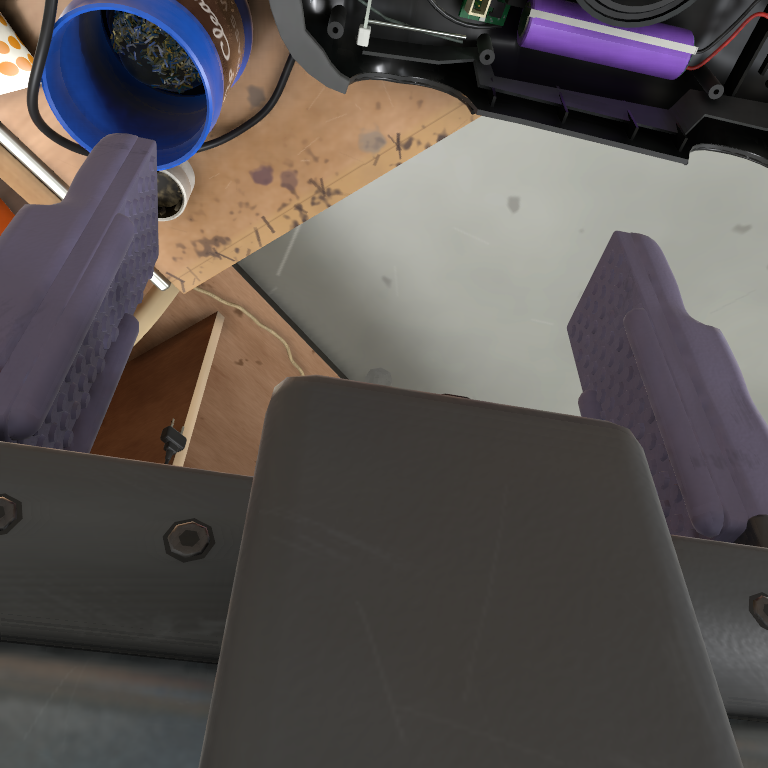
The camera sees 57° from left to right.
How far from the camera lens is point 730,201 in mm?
1091

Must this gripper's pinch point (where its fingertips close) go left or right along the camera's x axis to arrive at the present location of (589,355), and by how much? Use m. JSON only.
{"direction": "right", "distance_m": 0.045}

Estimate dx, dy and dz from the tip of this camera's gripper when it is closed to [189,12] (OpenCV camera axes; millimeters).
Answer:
(-63, -91, 78)

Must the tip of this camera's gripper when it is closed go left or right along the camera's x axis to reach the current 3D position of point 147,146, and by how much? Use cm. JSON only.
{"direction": "left", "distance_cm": 4.5}

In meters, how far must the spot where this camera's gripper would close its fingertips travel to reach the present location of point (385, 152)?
0.183

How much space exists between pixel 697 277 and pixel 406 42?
105.6 cm

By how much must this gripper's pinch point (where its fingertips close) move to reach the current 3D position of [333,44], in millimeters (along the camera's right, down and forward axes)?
(-18, -94, 107)

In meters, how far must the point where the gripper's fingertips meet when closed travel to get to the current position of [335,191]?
0.193

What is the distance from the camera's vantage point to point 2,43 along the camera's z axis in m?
0.284

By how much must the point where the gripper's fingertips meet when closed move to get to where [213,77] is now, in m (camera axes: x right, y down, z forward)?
(-0.056, -0.071, 0.083)

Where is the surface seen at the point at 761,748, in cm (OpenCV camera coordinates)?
(3.4, 3.3, 6.5)

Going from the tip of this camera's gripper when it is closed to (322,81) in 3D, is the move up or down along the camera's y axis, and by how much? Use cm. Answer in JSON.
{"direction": "up", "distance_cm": 7.7}

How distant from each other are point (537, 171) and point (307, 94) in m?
0.824

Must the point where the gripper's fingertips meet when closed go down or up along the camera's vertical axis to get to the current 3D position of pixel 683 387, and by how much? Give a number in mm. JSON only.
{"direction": "down", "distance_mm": 31}

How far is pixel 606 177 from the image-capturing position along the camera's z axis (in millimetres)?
1067

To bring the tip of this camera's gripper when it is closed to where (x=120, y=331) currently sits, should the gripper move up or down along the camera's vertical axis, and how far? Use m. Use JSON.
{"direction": "down", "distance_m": 0.021}

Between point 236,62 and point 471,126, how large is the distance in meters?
0.809

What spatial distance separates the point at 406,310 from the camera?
1253mm

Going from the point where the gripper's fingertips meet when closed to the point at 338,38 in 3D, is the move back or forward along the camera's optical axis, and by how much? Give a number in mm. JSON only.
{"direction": "forward", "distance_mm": 108}

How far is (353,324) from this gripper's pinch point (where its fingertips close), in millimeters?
1126
